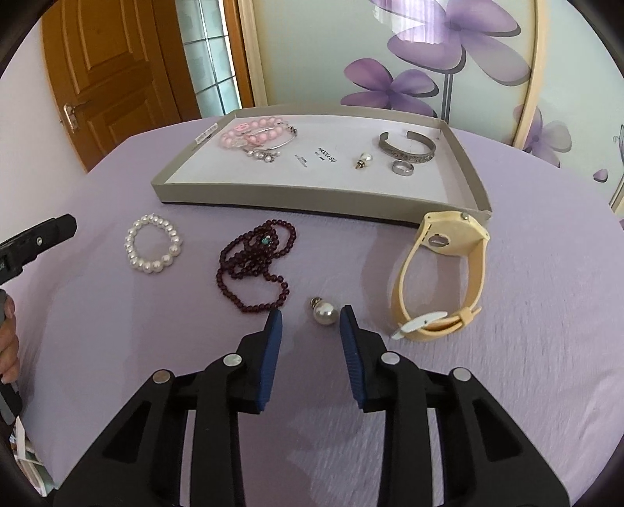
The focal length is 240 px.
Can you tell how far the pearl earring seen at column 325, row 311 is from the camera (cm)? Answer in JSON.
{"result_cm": 12.6}
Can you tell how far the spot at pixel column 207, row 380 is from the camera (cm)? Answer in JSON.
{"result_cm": 6.4}
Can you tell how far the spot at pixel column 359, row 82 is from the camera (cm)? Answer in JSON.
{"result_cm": 53.7}
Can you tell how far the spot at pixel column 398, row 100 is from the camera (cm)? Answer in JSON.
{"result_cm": 54.9}
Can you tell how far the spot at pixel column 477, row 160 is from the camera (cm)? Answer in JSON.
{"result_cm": 23.3}
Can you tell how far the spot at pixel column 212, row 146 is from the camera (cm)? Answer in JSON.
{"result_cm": 26.5}
